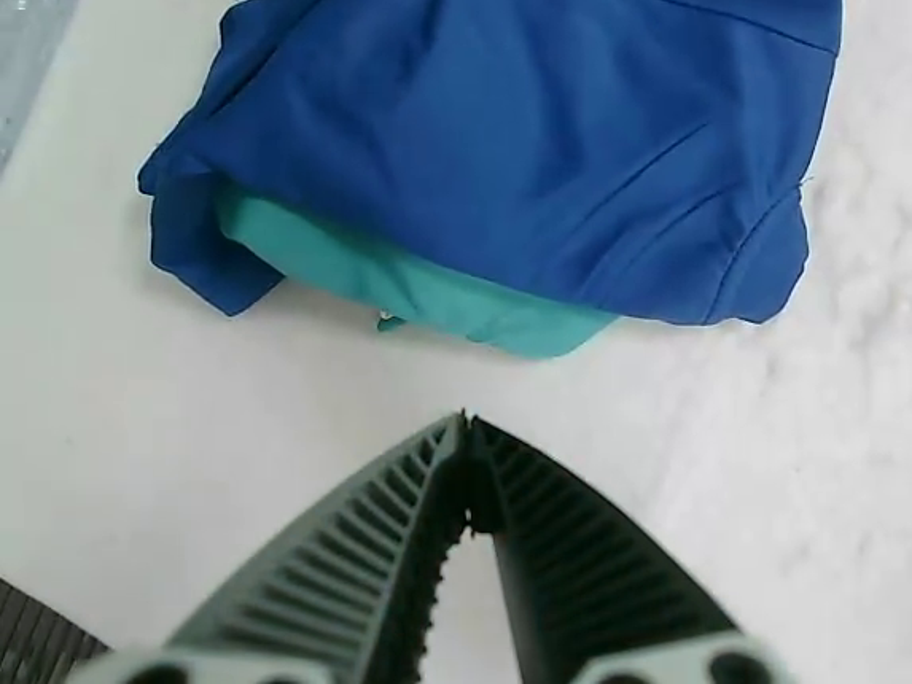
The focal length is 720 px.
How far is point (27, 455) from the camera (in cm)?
33.7
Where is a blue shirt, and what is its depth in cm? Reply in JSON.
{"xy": [556, 110], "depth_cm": 24.9}
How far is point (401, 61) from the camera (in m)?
0.241
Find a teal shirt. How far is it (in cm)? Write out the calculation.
Location: (430, 295)
Endpoints: (220, 222), (582, 344)
Size in pixels = √((582 − 220)² + (344 − 222)²) = 382 px
Real size ≈ 14.0 cm
Distance from the camera = focal length × real size / size in pixels = 720 × 14.0 / 382 = 26.4 cm
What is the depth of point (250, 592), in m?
0.086
